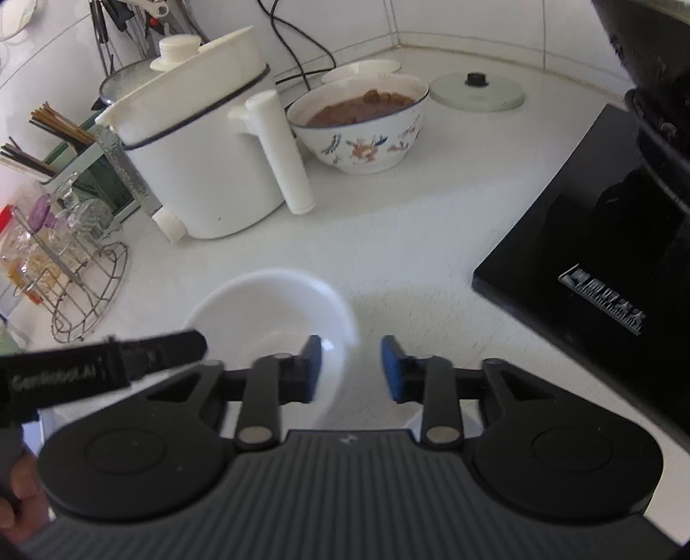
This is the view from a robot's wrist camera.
How do the point at x=217, y=148 and the point at x=92, y=215 compare, which is closer to the camera?
I'd say the point at x=217, y=148.
Find the black stove and give the pixel.
x=582, y=267
